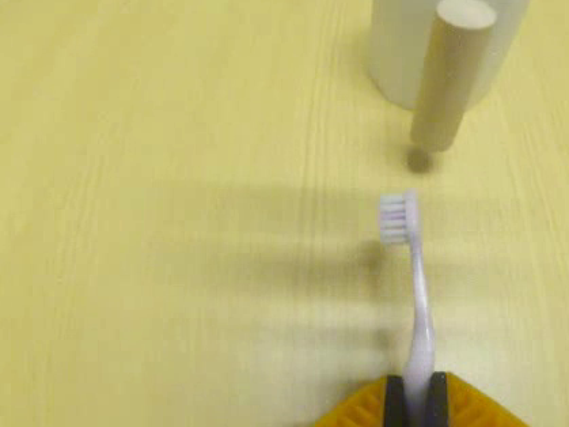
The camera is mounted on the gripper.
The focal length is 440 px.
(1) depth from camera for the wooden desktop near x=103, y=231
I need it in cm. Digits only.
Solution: 21.6
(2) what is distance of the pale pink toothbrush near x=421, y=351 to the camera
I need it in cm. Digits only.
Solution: 13.7
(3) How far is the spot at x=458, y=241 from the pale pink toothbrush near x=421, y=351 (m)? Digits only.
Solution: 0.076
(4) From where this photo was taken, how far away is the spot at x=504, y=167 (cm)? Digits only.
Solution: 20.6
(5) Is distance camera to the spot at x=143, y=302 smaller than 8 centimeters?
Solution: No.
